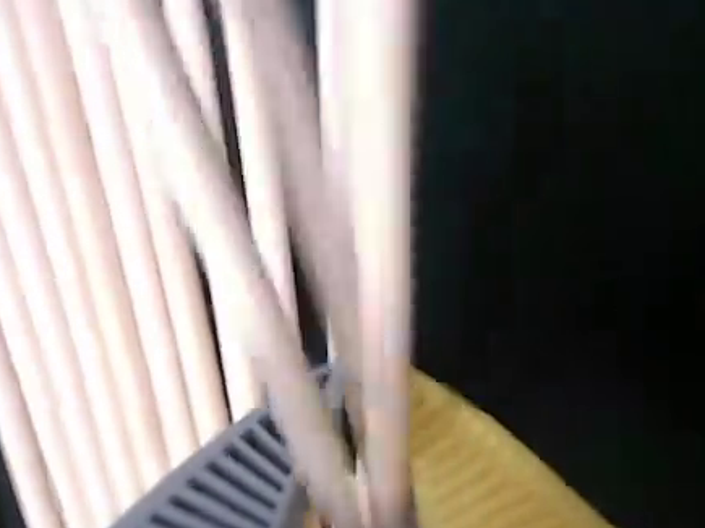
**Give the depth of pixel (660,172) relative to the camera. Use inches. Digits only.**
4.0

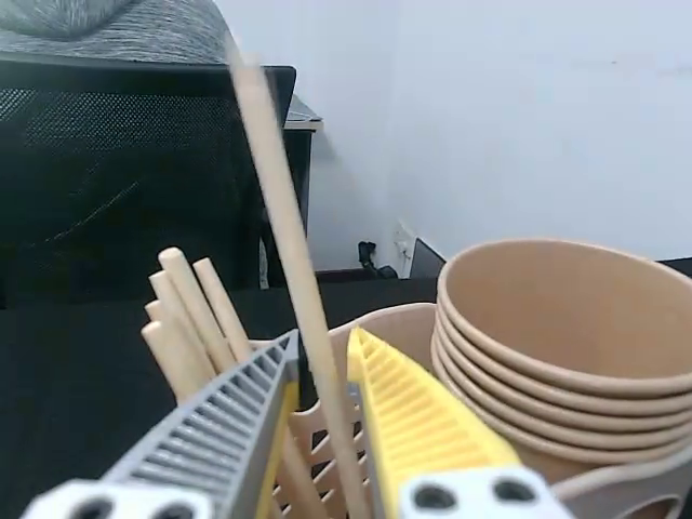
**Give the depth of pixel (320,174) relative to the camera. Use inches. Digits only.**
69.0

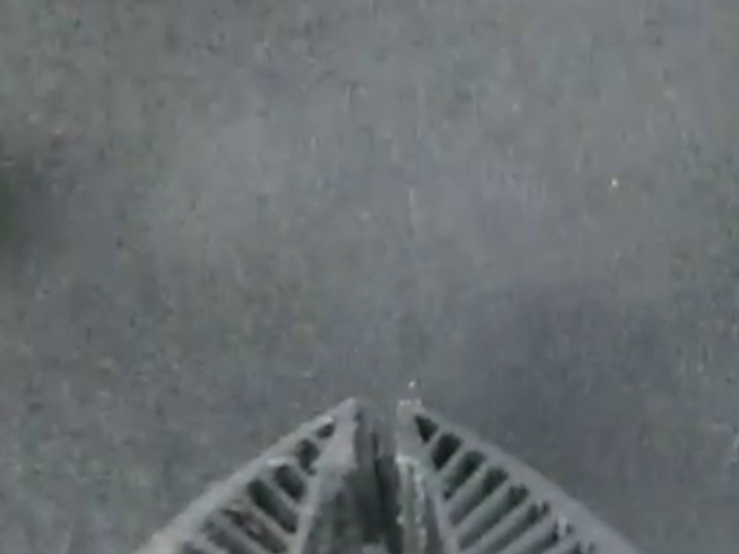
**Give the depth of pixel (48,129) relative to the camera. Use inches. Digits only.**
7.4

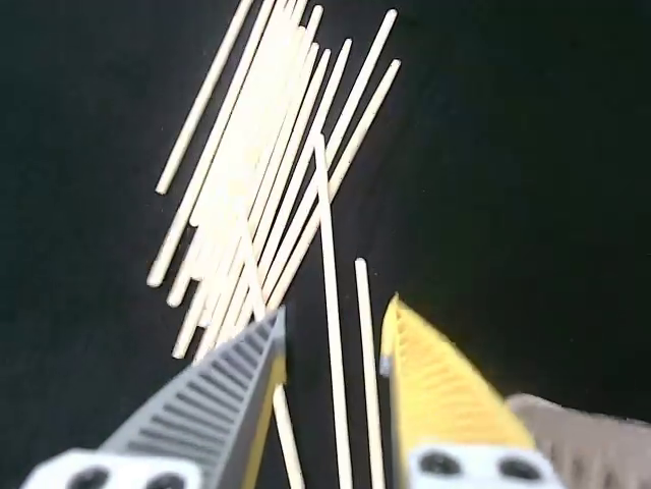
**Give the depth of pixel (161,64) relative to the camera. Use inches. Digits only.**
10.1

